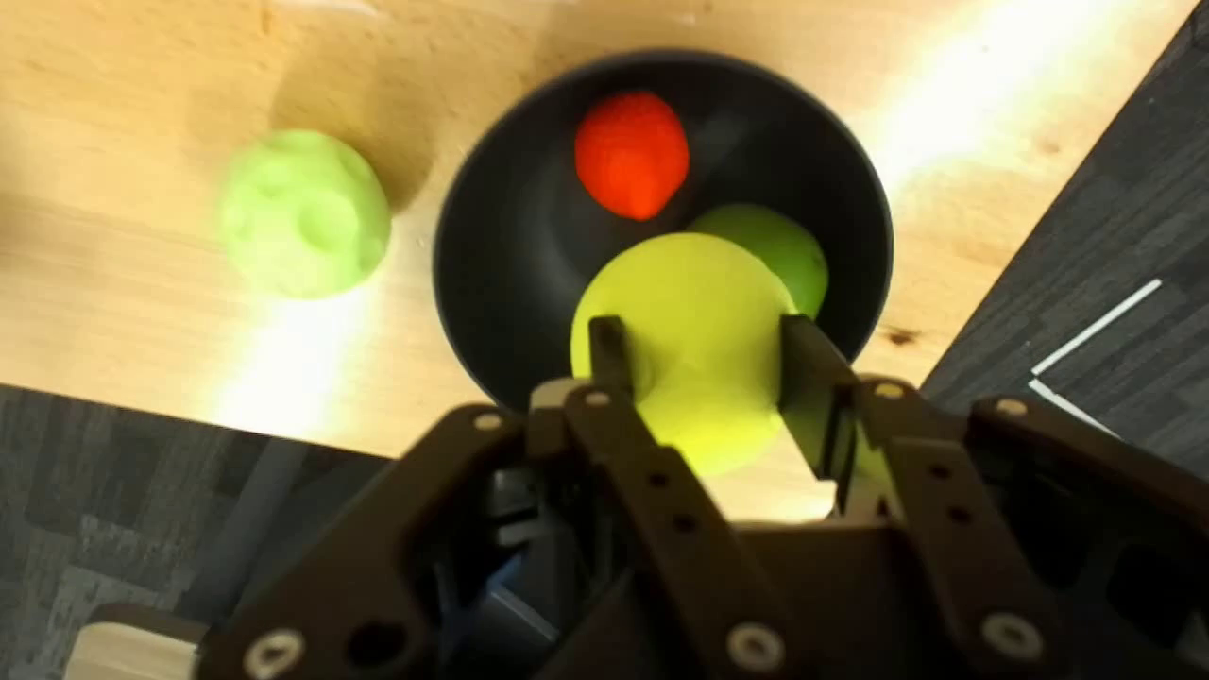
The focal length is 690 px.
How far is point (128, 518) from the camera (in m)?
1.778
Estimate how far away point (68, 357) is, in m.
0.371
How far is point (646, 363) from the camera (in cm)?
16.4
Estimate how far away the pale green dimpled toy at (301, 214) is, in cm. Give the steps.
True span ≈ 6.2 cm
Opposite edges: (219, 214), (389, 214)
Span in the image = 389 - 219 = 170 px
Depth = focal length × true span / span in the image = 690 × 6.2 / 170 = 25.2 cm
